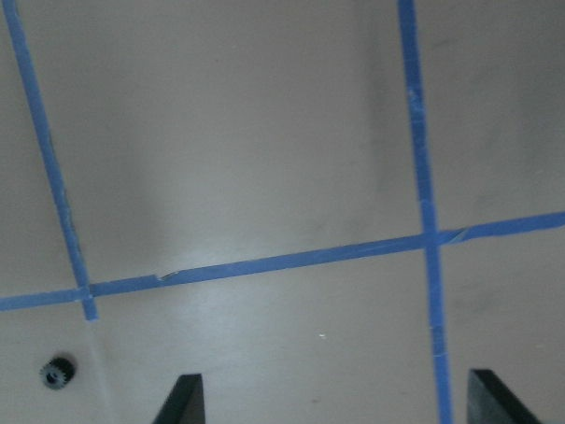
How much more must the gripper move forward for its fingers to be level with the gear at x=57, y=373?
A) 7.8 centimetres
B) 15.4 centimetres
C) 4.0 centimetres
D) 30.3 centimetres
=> B
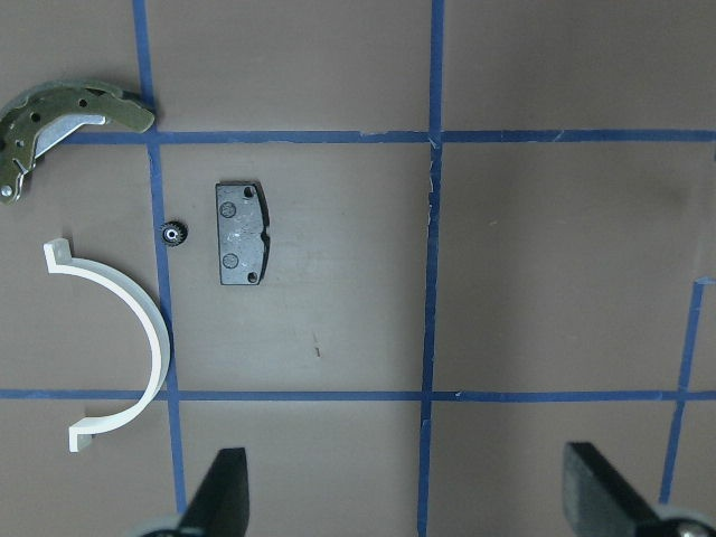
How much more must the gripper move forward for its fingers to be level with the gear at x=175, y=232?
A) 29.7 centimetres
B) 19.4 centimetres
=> A
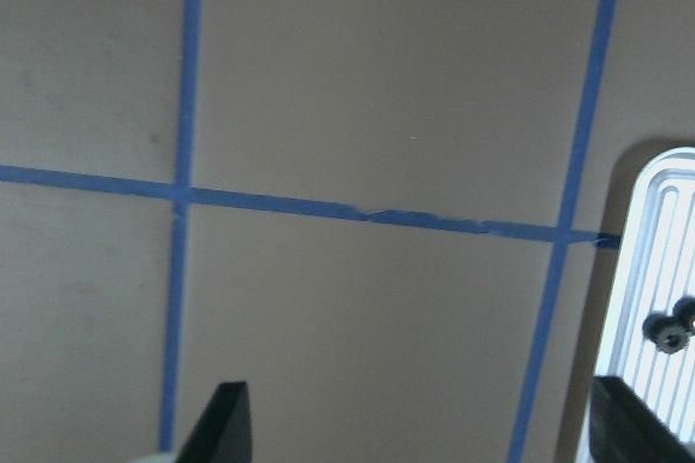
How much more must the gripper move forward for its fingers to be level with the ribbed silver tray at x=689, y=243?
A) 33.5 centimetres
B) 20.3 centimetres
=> B
